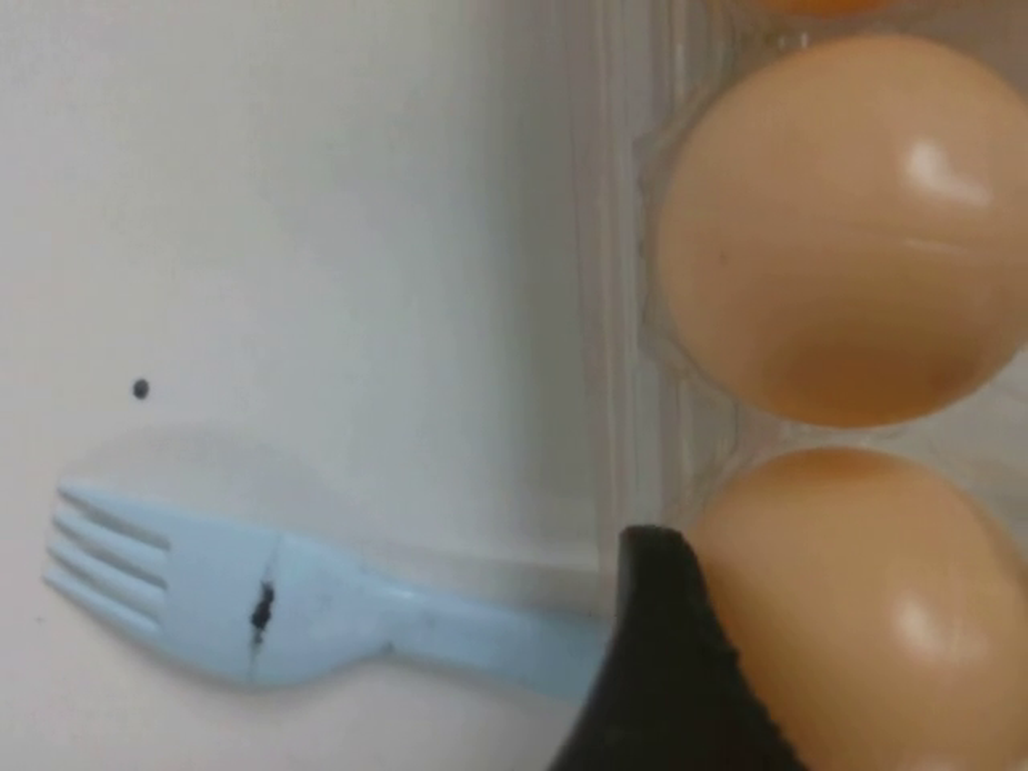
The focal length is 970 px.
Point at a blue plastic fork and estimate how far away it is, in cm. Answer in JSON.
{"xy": [248, 603], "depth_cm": 14.5}
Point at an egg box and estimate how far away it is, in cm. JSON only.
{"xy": [659, 65], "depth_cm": 13.6}
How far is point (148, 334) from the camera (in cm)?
15.2
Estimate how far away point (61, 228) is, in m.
0.150
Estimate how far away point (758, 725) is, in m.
0.070
